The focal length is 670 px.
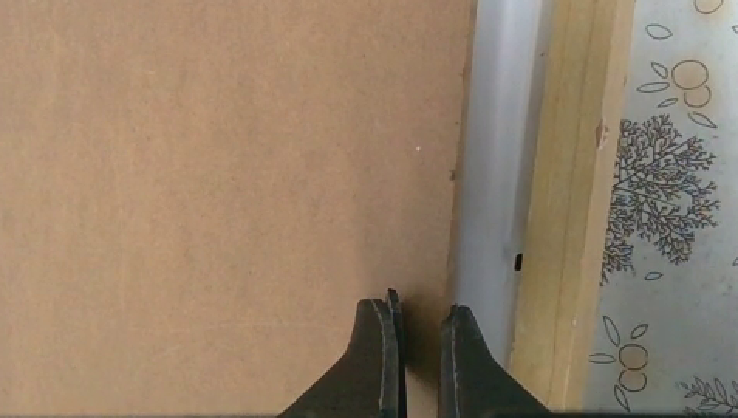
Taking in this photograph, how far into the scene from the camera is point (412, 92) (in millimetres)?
160

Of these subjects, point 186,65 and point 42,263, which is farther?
point 42,263

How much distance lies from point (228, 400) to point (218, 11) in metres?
0.113

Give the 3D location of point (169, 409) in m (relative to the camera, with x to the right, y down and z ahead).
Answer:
(-0.060, 0.061, 0.206)

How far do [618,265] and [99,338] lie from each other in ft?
0.581

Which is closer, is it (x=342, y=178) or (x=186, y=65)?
(x=342, y=178)

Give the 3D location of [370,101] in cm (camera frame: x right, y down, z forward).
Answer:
(0.1, -2.7, 16.7)

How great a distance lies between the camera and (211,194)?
0.659 feet

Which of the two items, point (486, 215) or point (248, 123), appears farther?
point (248, 123)

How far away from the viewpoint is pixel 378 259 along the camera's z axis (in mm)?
164

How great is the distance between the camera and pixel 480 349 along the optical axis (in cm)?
10.8

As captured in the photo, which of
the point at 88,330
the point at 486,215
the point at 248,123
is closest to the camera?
the point at 486,215

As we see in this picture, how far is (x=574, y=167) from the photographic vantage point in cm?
15.6

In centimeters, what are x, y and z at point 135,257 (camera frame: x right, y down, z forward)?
(-7.4, 1.6, 22.2)

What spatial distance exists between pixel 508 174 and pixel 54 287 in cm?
17.4

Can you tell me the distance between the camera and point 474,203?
0.558 feet

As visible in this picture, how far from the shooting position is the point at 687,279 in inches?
8.24

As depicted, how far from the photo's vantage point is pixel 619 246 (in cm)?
21.9

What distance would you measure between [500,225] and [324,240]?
1.80 inches

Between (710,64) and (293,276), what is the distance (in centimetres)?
14.9

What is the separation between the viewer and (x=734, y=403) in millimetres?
202

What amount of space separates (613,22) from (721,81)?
0.077 metres

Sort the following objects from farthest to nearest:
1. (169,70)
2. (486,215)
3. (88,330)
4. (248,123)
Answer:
(88,330) → (169,70) → (248,123) → (486,215)
